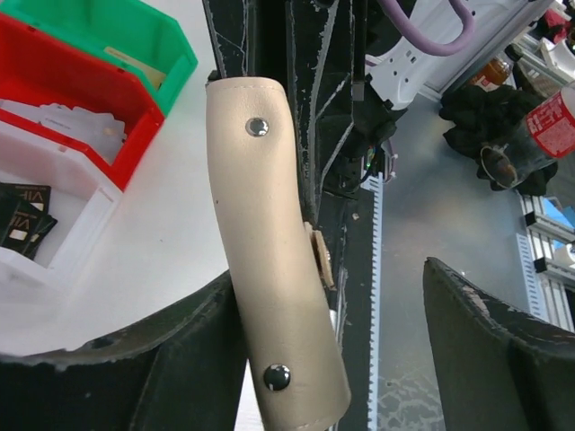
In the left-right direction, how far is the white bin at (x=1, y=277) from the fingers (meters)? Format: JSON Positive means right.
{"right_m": -0.316}

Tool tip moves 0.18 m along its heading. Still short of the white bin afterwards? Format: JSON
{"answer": false}

